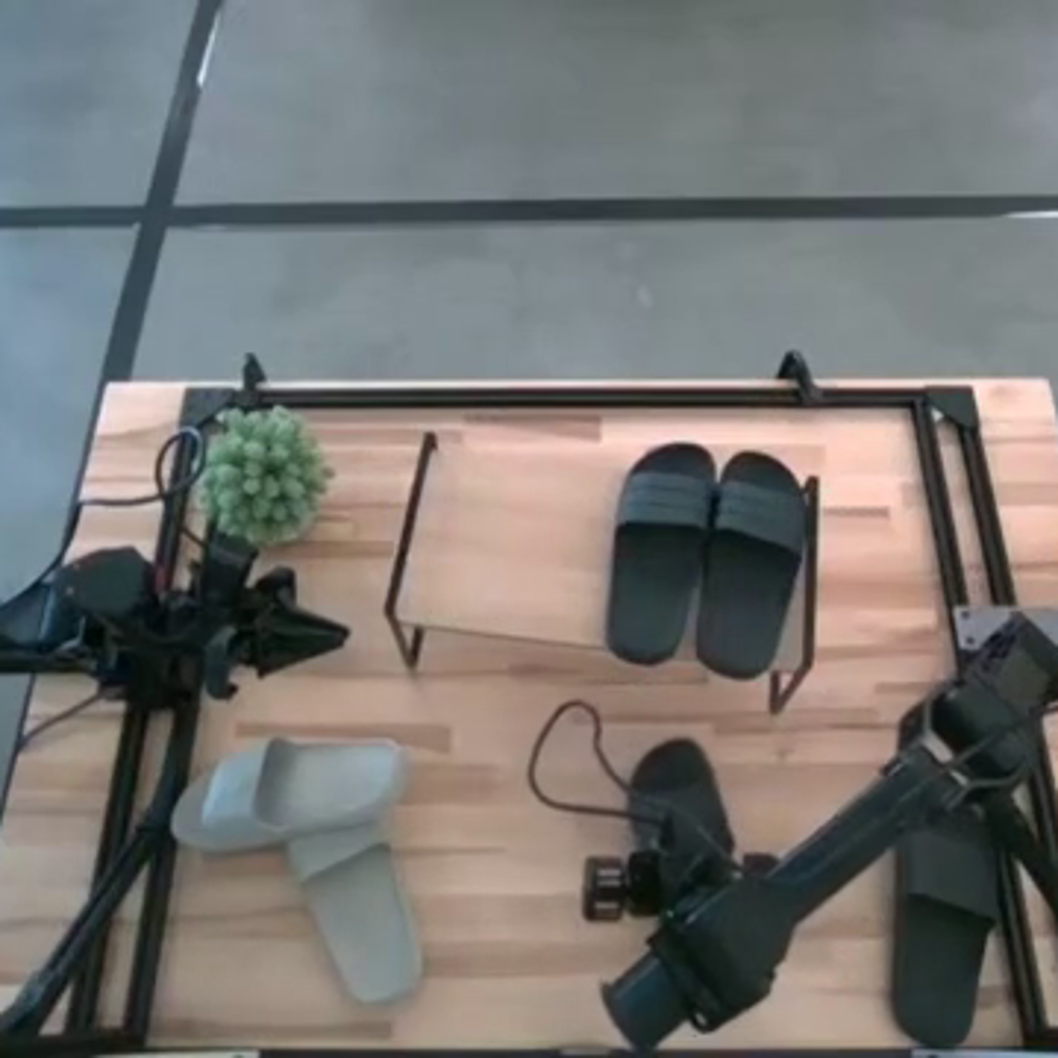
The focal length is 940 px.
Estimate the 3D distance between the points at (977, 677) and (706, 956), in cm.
28.7
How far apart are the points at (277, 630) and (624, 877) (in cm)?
37.5
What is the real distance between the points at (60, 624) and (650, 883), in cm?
57.4
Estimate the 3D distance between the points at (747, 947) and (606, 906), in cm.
18.8
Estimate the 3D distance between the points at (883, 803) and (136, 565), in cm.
61.2
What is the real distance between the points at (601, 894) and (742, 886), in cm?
18.6
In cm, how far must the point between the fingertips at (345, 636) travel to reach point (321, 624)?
2.6
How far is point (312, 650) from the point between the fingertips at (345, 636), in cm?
3.2
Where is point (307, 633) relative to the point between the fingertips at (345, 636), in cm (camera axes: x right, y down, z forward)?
-3.0, -0.5, -2.1
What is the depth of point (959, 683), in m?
0.71
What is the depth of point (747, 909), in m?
0.66
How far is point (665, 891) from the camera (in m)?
0.81
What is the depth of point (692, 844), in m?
0.80
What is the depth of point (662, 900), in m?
0.81
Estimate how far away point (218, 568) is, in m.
0.82
